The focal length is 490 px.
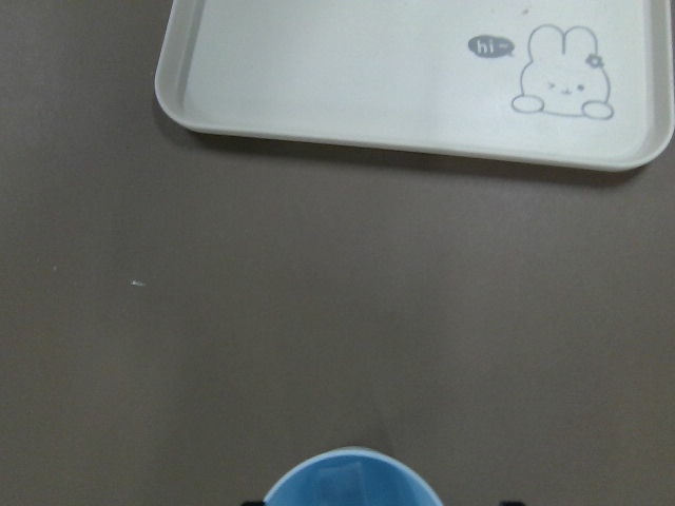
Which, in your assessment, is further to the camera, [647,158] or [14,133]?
[14,133]

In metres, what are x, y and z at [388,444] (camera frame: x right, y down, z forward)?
(0.026, 0.101, 0.255)

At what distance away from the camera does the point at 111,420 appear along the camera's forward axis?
265mm

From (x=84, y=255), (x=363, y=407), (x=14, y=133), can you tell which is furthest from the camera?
(x=14, y=133)

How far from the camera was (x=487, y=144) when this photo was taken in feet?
0.957

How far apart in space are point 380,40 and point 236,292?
0.184 m

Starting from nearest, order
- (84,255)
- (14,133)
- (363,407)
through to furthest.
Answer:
(363,407), (84,255), (14,133)

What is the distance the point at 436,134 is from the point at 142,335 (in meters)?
0.208

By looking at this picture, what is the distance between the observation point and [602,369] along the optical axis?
259mm

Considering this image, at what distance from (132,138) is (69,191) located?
0.050 metres

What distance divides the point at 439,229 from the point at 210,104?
0.532 ft

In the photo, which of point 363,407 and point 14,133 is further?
point 14,133

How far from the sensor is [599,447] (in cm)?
25.0

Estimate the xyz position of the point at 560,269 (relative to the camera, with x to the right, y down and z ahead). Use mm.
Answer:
(124, 10, 273)

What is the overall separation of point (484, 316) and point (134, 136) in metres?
0.238

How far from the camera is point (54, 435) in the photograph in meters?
0.264

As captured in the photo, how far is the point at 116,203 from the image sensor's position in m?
0.296

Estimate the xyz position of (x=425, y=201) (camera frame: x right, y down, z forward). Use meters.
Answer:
(0.051, -0.029, 0.286)

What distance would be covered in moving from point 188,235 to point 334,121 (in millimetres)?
112

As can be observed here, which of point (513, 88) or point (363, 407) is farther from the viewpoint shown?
point (513, 88)

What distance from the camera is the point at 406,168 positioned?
0.292 metres

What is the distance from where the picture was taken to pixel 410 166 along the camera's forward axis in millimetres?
292

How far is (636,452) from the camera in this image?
0.248 m
